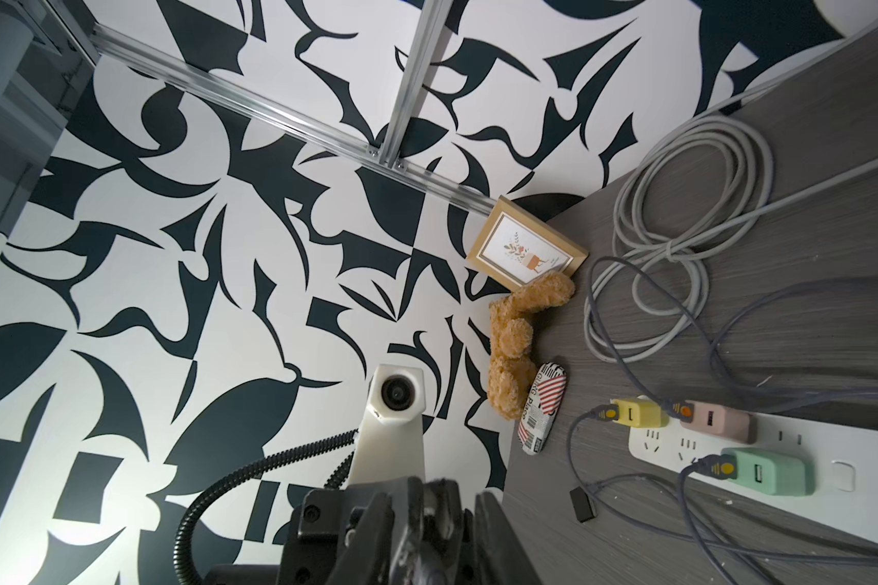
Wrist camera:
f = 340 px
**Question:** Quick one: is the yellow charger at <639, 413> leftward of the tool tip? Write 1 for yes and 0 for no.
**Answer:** 0

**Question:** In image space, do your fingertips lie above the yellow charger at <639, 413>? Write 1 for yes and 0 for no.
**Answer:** 0.

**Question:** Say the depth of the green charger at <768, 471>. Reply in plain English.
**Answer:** 26.4 centimetres or so.

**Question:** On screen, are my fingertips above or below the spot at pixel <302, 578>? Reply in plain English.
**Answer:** The fingertips appear above the spot at pixel <302, 578> in the photo.

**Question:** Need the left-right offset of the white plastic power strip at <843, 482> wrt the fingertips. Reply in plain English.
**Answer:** 30.5 centimetres right, more or less.

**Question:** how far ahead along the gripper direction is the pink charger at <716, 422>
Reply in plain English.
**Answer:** 17.4 centimetres in the pointing direction.

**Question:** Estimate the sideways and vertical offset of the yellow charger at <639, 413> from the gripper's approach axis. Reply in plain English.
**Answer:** To line the gripper up with the yellow charger at <639, 413> in its own frame, it should move 22.0 centimetres right and 17.7 centimetres down.

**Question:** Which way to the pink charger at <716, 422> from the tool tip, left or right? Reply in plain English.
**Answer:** Right, I think.

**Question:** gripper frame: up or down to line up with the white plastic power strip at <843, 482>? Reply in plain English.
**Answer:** In the gripper's frame, the vertical direction toward the white plastic power strip at <843, 482> is down.

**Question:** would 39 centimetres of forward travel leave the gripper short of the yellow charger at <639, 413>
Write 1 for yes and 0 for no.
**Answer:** 0

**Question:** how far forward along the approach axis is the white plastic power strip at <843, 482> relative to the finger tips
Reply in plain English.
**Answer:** The white plastic power strip at <843, 482> is 11.9 centimetres ahead.

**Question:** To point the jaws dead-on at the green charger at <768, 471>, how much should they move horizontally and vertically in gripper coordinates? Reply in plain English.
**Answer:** The in-plane displacement from the gripper axis to the green charger at <768, 471> amounts to 25.2 centimetres right and 13.3 centimetres down.

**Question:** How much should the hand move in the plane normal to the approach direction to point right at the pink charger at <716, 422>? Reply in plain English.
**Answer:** The sideways and vertical offset from the gripper's axis to the pink charger at <716, 422> is 24.8 centimetres right and 13.3 centimetres down.

